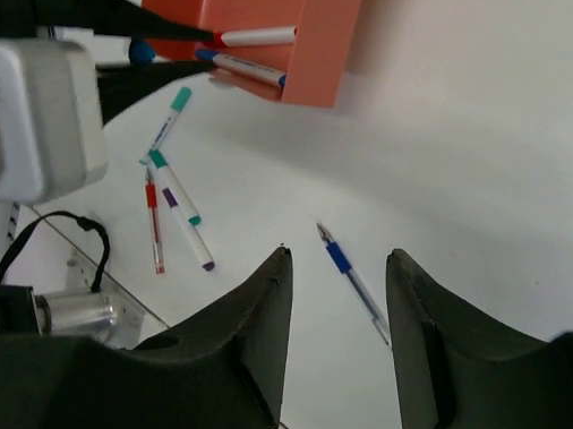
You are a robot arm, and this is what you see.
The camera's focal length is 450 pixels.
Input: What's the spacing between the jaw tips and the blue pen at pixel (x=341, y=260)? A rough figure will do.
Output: 0.26 m
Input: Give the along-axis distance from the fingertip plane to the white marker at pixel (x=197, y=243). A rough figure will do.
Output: 0.21 m
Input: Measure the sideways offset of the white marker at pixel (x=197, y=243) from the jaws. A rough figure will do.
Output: 0.17 m left
